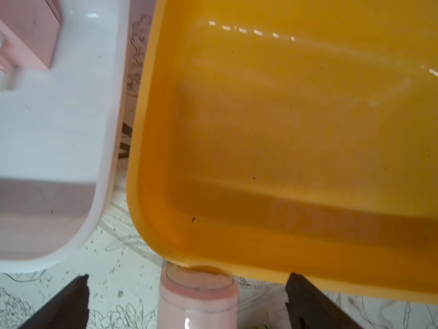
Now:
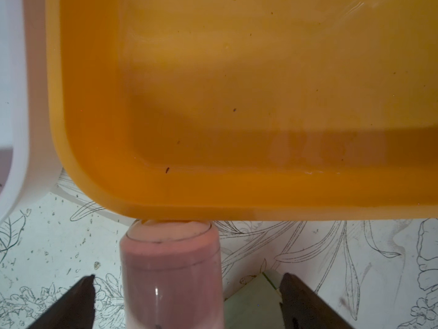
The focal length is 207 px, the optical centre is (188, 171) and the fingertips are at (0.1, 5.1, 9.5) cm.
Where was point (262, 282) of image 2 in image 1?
out of view
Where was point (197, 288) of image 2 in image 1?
out of view
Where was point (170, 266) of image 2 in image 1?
[205, 311]
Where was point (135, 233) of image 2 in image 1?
[175, 276]
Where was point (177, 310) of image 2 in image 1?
out of view
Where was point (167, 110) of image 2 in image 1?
[200, 168]
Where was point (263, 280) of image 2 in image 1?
out of view
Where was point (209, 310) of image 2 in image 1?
out of view
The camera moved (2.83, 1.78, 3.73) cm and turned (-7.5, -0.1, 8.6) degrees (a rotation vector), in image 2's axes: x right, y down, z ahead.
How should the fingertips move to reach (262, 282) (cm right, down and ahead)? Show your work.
Match in image 1: out of view, so can't triangulate
Depth ≈ 17.2 cm
Right of the camera ≈ 6.1 cm
Down from the camera ≈ 8.6 cm
Offset = (right, down, depth) - fingertips = (6.1, 8.6, 17.2) - (0.1, 5.1, 9.5) = (6.0, 3.5, 7.7) cm
Between the fingers? no
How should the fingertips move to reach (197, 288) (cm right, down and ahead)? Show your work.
Match in image 1: out of view, so can't triangulate
Depth ≈ 9.8 cm
Right of the camera ≈ 0.4 cm
Down from the camera ≈ 5.2 cm
Offset = (right, down, depth) - fingertips = (0.4, 5.2, 9.8) - (0.1, 5.1, 9.5) = (0.3, 0.1, 0.3) cm
Between the fingers? yes
